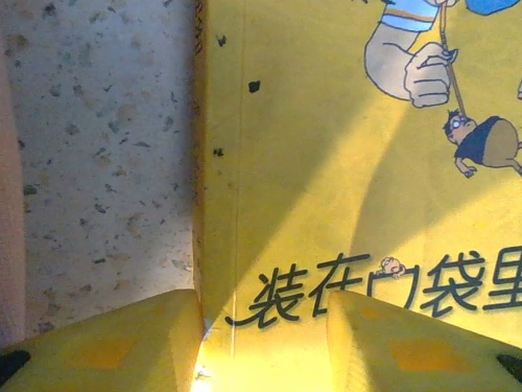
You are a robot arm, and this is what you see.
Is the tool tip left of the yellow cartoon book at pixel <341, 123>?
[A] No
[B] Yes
[B]

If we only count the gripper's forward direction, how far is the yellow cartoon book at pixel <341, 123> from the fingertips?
1.8 cm

